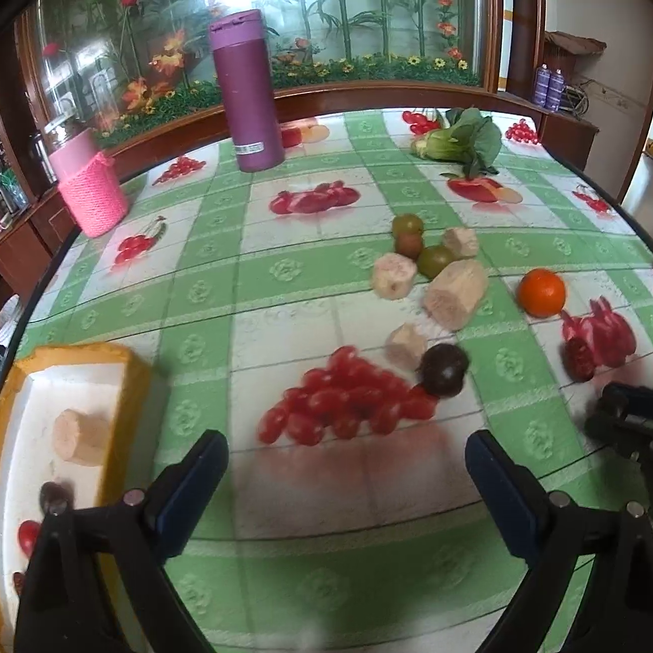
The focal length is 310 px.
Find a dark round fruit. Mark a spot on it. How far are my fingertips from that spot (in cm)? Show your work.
Where the fingertips would meet: at (345, 426), depth ≈ 13.1 cm
Dark round fruit: at (443, 365), depth ≈ 14.6 cm
Forward = object depth - fingertip depth = 14.6 - 13.1 = 1.5 cm
Right of the fingertips ≈ 4.8 cm
Down from the fingertips ≈ -2.5 cm
Distance = sqrt(forward^2 + right^2 + down^2) = sqrt(1.5^2 + 4.8^2 + (-2.5)^2) = 5.6 cm
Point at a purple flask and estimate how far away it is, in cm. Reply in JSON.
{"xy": [242, 107], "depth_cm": 26.0}
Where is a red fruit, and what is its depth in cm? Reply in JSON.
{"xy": [304, 429], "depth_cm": 15.2}
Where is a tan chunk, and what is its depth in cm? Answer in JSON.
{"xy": [451, 298], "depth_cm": 16.1}
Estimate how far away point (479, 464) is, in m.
0.096
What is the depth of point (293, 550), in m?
0.118
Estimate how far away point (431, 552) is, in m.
0.114
